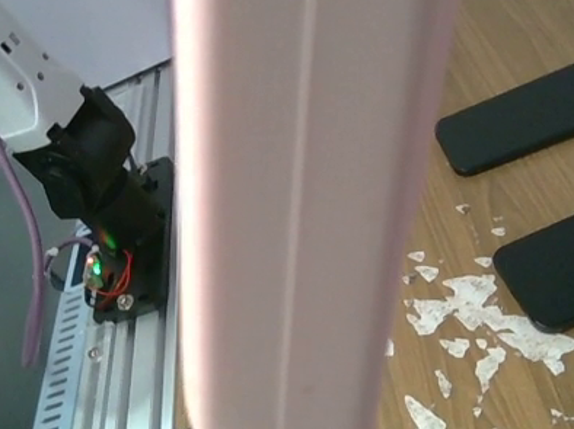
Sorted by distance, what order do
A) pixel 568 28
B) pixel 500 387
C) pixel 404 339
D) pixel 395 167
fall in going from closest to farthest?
pixel 395 167 < pixel 500 387 < pixel 404 339 < pixel 568 28

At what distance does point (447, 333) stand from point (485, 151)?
0.159 metres

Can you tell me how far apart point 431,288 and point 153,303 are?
8.95 inches

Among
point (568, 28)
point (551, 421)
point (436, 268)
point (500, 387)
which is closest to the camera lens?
point (551, 421)

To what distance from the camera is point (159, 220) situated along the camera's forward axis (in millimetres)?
533

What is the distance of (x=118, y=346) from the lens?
466 mm

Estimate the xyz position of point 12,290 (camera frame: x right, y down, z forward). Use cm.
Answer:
(-28.2, 7.8, 57.1)

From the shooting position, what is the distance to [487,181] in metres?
0.438

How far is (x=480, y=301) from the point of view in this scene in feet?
1.224

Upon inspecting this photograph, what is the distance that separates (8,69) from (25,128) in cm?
4.4

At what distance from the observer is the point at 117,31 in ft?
2.431

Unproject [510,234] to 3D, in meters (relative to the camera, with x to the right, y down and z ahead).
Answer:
(0.154, 0.014, 0.398)

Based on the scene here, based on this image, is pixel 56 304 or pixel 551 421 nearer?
pixel 551 421

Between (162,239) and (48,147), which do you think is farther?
(162,239)

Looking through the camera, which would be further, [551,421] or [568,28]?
[568,28]

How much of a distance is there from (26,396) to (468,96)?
45.9cm

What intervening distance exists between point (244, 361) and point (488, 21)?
59.4 cm

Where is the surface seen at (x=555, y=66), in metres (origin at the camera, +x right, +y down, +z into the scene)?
(0.227, -0.125, 0.494)

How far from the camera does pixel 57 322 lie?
513 millimetres

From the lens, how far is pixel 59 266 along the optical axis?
570 mm

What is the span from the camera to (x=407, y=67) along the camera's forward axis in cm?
4.2

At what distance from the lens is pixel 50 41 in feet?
2.427

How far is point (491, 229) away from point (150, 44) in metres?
0.531
